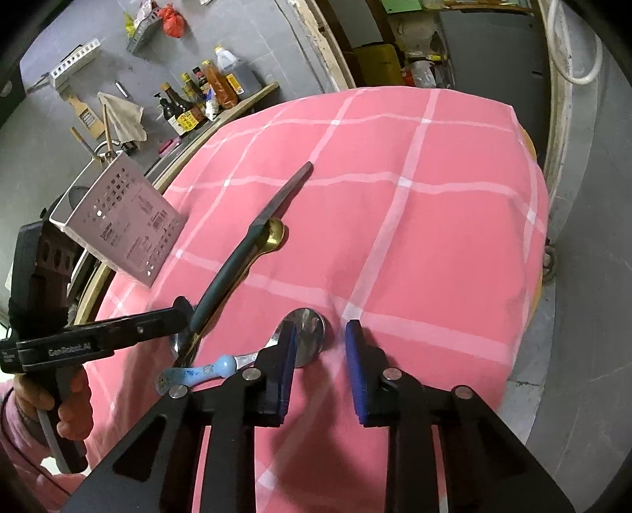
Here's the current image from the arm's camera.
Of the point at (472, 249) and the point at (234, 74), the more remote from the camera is the point at (234, 74).
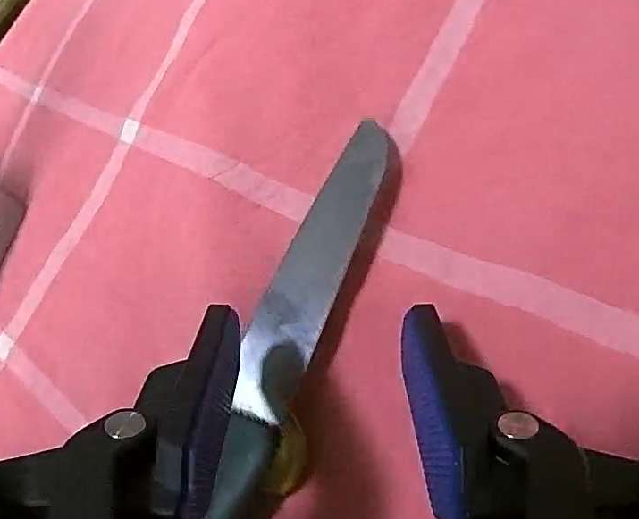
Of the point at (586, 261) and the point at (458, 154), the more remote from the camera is the point at (458, 154).
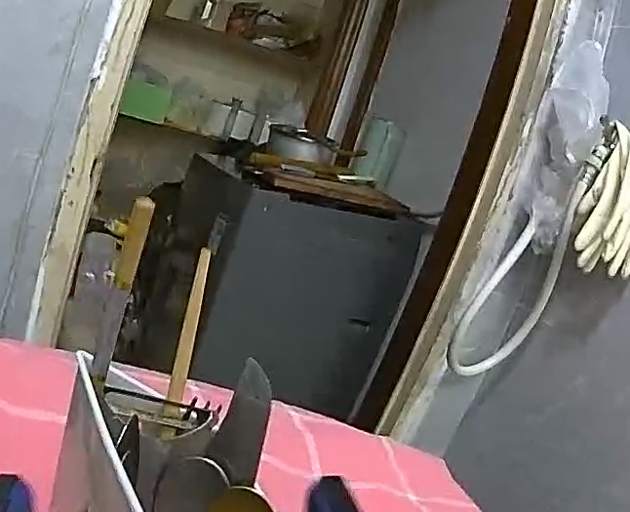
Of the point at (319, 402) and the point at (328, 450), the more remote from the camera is the point at (319, 402).
